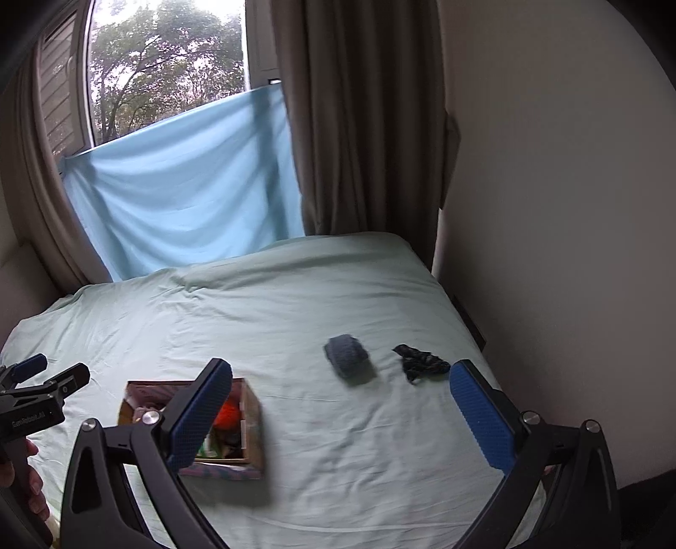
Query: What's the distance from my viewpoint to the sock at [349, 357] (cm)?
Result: 51 centimetres
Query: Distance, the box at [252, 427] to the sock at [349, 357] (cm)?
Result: 23 centimetres
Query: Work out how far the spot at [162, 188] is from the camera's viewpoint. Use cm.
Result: 88 centimetres
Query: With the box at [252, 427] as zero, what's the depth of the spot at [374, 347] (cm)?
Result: 19 centimetres
